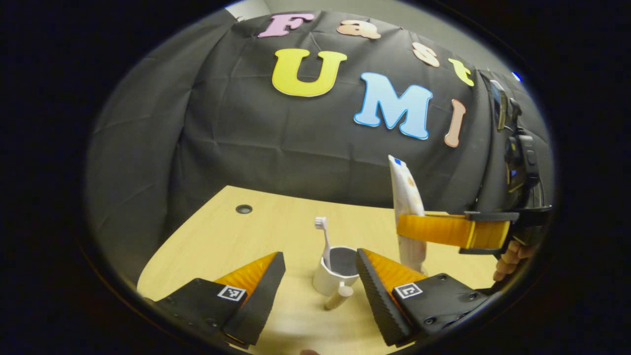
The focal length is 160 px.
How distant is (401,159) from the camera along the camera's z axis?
709 mm

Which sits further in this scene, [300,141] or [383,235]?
[300,141]

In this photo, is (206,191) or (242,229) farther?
(206,191)

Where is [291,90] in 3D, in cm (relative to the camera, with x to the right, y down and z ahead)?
(-12.1, -47.4, 59.5)

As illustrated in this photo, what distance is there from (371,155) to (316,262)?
0.59 m

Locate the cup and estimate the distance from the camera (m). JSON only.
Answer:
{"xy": [334, 276], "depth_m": 0.227}

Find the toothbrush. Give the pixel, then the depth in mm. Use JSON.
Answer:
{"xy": [327, 251], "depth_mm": 245}

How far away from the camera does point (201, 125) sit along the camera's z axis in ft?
2.01

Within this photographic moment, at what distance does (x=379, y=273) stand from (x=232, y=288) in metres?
0.10

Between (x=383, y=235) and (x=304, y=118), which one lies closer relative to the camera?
(x=383, y=235)

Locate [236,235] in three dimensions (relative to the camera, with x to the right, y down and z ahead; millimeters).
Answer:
(-237, 172, 395)

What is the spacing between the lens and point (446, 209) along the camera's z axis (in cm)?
77.5

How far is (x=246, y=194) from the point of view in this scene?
2.072 ft

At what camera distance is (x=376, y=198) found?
0.80 meters

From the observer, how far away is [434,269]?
32.6 cm

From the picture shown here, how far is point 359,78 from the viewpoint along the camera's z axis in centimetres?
57.8

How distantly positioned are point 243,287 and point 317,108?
2.390 feet

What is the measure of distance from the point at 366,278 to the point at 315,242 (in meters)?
0.36

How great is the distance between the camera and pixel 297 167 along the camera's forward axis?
0.73 m
